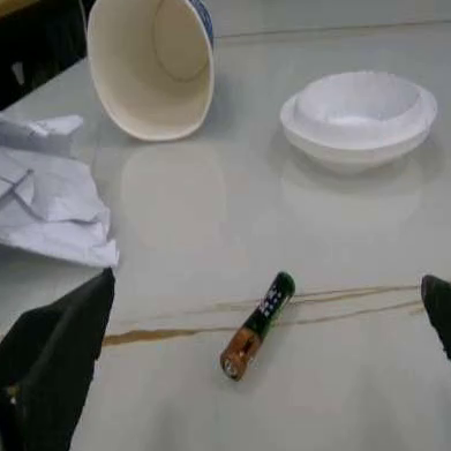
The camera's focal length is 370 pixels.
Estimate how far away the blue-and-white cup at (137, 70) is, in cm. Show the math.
True size: about 9.0 cm
Opposite edges: (90, 70), (213, 70)
Apparent size = 213 - 90 = 123 px
Distance from the camera = focal length * true size / apparent size = 370 * 9.0 / 123 = 27.1 cm
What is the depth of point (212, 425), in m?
0.134
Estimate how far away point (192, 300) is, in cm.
17.5
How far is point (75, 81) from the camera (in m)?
0.415
